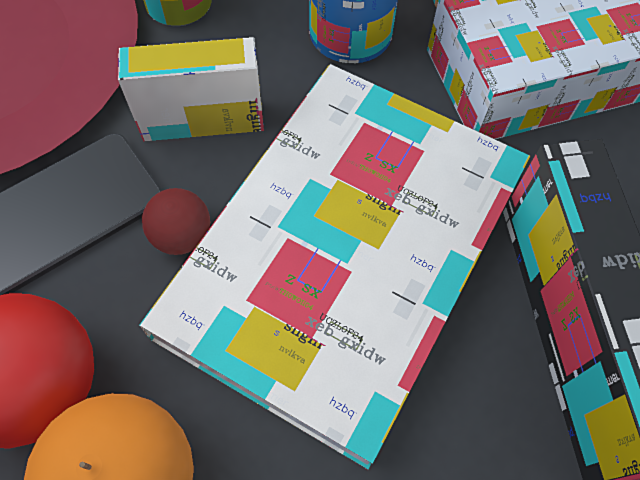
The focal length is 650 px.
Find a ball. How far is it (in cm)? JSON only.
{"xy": [175, 221], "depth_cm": 39.5}
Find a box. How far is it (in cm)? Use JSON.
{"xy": [192, 88], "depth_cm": 42.2}
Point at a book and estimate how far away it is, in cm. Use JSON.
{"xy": [339, 261], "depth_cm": 39.7}
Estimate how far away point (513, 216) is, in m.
0.428
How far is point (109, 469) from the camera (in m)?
0.300
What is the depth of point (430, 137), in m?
0.438
